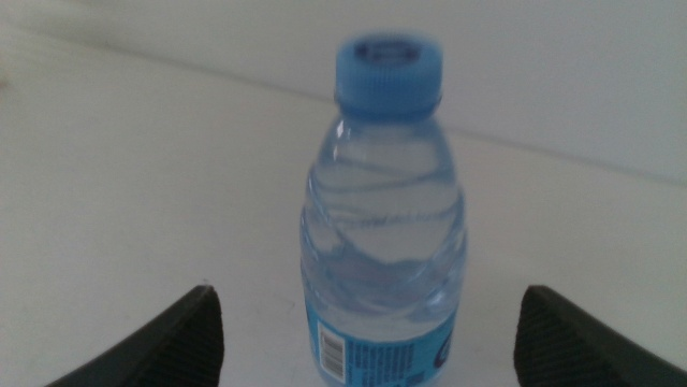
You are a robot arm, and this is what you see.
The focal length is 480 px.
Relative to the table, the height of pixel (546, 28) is 9.3 centimetres.
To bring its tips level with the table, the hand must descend 11.6 centimetres.
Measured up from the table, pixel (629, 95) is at 5.8 centimetres.
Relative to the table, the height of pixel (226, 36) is 3.9 centimetres.
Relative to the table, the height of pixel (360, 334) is 6.2 centimetres.
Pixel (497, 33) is 8.4 centimetres above the table.
